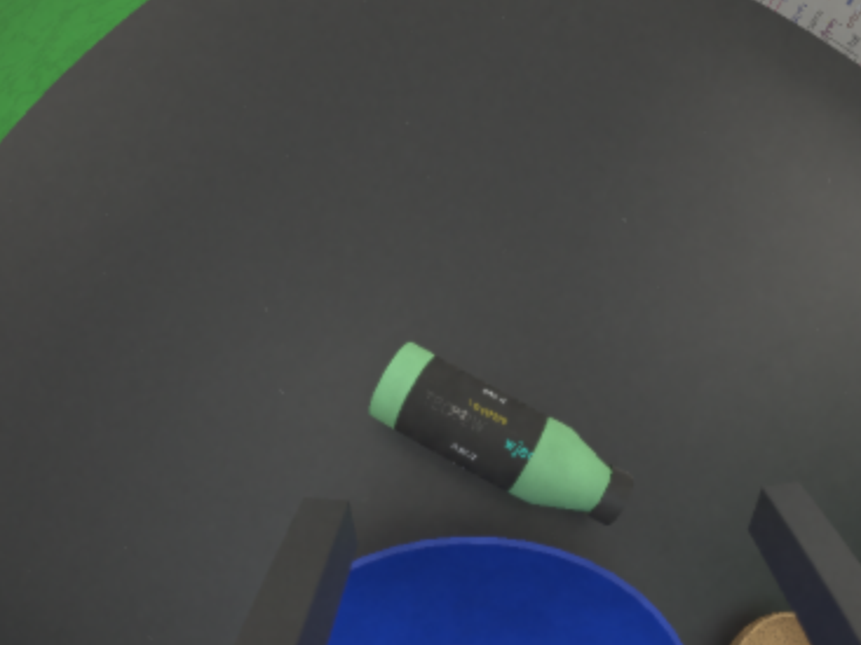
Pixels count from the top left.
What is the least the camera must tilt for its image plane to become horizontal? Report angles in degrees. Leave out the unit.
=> 22
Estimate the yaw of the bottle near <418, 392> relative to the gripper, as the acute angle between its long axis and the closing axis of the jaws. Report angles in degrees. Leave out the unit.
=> 28
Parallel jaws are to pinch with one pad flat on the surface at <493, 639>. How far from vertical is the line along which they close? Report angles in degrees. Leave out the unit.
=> 38
